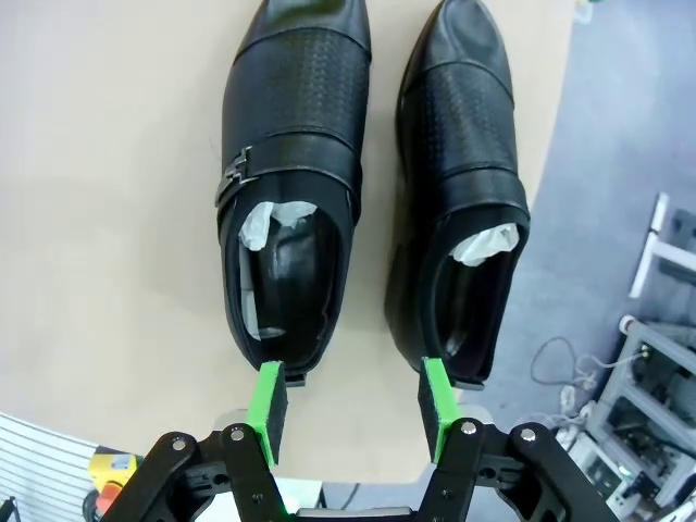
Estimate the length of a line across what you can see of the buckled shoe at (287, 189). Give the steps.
Actual size ≈ 7.6 cm
Edge pixels: (218, 185), (360, 195)
Size in the image = sqrt((360 - 218)^2 + (195 - 185)^2) = 142 px
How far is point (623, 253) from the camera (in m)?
1.459
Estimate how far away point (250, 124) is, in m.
0.201
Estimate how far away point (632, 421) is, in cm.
141.4
